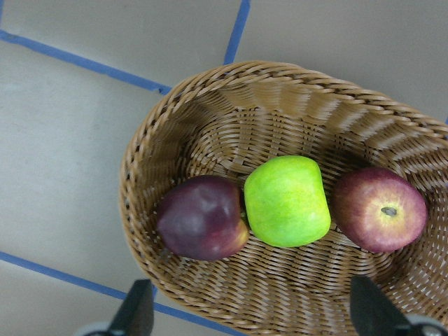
> Tell me whether the hand should shift up or down, as the wrist camera sees it, to point at the basket at (232, 117). Tell me briefly.
Up, as the camera sees it.
> Tell me whether the hand should shift up or down, as the wrist camera sees it, to point at the apple at (379, 209). Tell me briefly.
Up, as the camera sees it.
> To center the gripper on the apple at (379, 209), go left or right? Tell me briefly.
From what I can see, right.
> Work out how far left or right the basket at (232, 117) is from the claw. Tell me briefly.
0.005 meters left.
